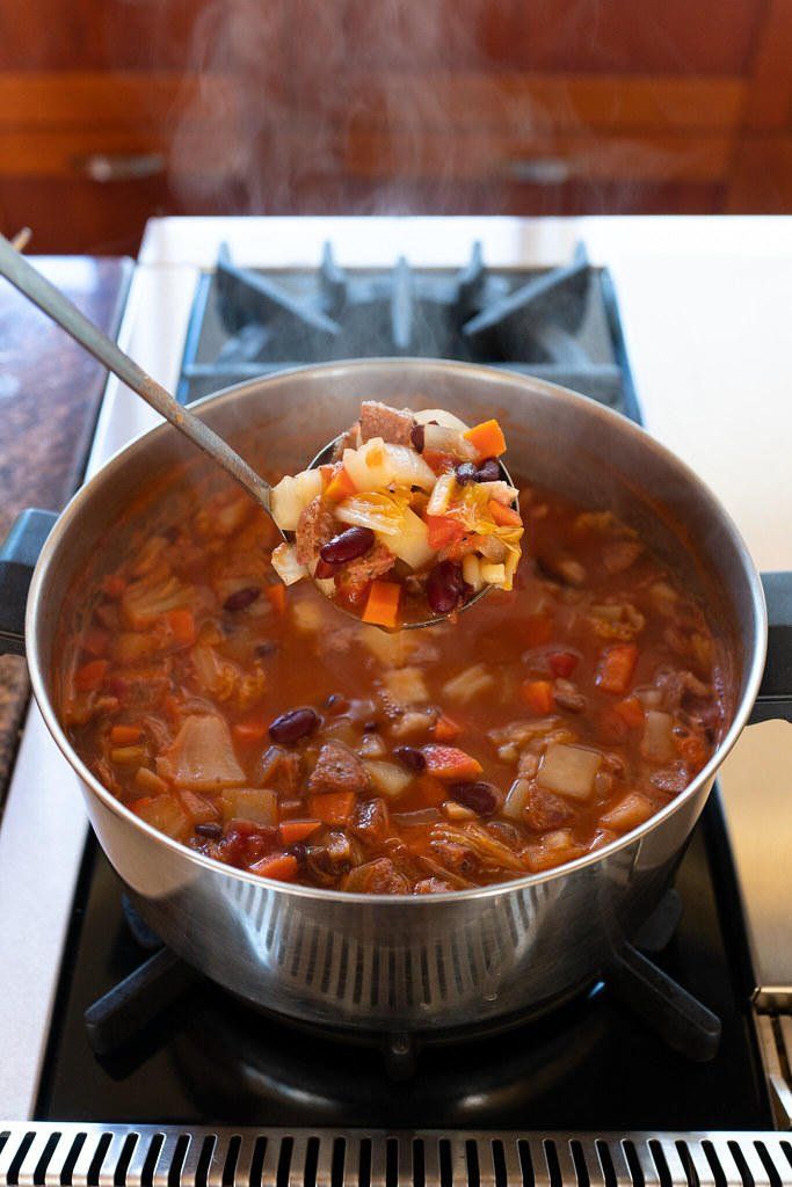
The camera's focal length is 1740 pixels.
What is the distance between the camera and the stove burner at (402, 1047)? 62.1 cm.
